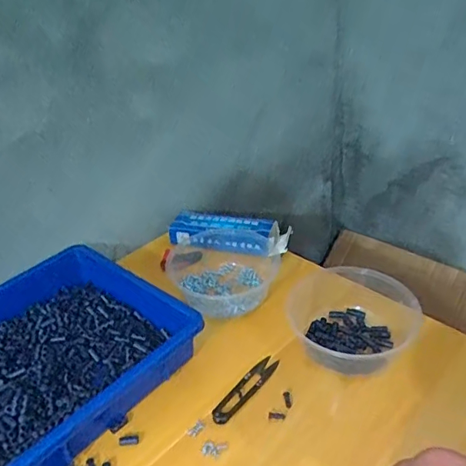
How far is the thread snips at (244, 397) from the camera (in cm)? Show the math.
Edges: (278, 360), (215, 423)
Actual size ≈ 9.4 cm
Apparent size = sqrt((278 - 215)^2 + (423 - 360)^2) = 89 px
Focal length ≈ 490 px
Depth = focal length * actual size / apparent size = 490 * 9.4 / 89 = 51.8 cm
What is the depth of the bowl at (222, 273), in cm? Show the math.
Edges: (164, 264), (280, 264)
Actual size ≈ 15.4 cm
Apparent size = 280 - 164 = 116 px
Depth = focal length * actual size / apparent size = 490 * 15.4 / 116 = 65.1 cm
